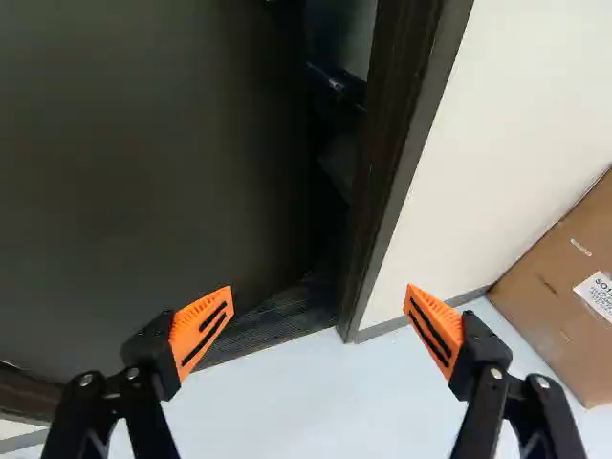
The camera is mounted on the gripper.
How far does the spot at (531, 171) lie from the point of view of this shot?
18.4 in
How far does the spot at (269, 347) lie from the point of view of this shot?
35.4 in
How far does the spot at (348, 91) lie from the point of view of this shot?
37.2 in
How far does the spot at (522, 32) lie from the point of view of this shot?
10.2 in
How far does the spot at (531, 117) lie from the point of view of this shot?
14.3 in
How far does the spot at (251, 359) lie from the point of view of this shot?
34.2 in
